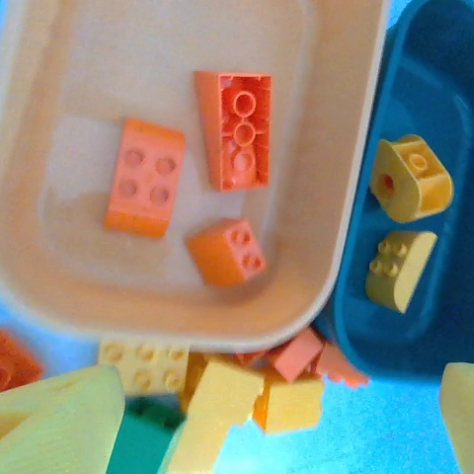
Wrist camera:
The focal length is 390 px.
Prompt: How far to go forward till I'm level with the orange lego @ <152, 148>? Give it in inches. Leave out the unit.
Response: 5.1

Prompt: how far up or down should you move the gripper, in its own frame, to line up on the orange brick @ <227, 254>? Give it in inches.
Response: down: 1.2

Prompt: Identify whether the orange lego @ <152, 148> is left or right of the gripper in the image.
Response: left

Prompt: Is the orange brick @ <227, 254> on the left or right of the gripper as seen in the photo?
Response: left

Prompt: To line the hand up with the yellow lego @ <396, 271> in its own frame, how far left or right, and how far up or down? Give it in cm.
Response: right: 8.4 / down: 6.9

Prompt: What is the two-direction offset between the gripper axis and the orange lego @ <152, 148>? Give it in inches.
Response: left: 2.5 / up: 1.1

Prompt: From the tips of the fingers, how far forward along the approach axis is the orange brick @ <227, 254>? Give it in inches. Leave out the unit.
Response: 4.8

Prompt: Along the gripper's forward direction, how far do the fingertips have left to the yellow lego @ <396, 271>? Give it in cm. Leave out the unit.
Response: 16.9

